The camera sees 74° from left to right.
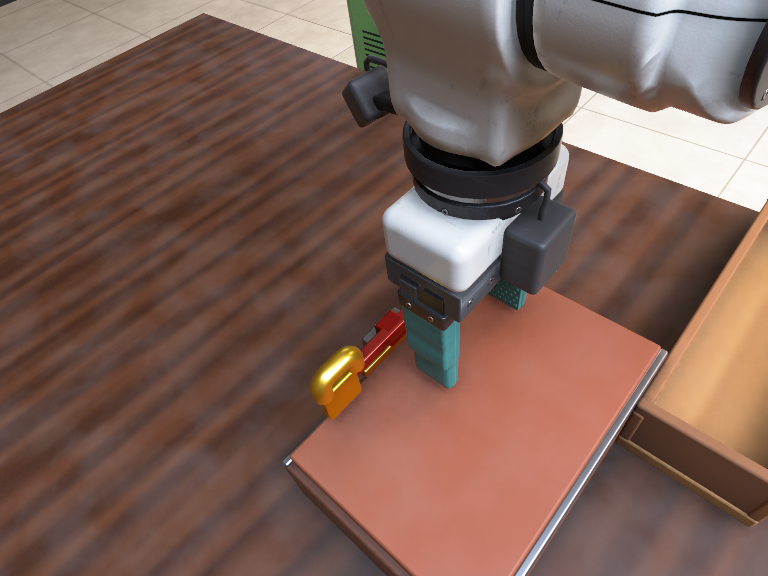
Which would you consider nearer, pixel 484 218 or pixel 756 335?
pixel 484 218

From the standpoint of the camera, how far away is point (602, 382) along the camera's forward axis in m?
0.325

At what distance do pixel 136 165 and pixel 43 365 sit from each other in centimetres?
29.4

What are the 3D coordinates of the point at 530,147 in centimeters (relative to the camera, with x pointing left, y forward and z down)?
(-6.0, 20.9, -5.7)

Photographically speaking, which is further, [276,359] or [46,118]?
[46,118]

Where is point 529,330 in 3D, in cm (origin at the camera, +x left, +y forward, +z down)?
(-10.1, 35.6, 3.0)

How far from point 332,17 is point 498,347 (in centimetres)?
292.6

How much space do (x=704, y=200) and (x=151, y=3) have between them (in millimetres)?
3692

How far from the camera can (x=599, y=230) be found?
0.497 m

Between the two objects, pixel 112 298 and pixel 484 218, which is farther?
pixel 112 298

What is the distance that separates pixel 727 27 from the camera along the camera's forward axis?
11.6 centimetres

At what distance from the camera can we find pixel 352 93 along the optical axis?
277 millimetres

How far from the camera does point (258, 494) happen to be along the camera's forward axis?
0.372 meters

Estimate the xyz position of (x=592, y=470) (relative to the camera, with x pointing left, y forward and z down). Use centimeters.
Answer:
(-12.2, 30.0, 10.7)

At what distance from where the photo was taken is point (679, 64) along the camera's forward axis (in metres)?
0.124

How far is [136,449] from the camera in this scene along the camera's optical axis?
40.5 cm

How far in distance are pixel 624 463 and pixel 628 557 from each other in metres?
0.061

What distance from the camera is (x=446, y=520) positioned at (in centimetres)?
28.4

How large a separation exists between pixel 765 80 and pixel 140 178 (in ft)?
2.142

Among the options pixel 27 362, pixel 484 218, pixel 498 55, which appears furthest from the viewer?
pixel 27 362

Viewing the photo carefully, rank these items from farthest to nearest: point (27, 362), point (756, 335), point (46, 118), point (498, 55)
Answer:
point (46, 118) → point (27, 362) → point (756, 335) → point (498, 55)

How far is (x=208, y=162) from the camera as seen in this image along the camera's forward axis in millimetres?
641

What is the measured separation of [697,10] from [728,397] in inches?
13.25
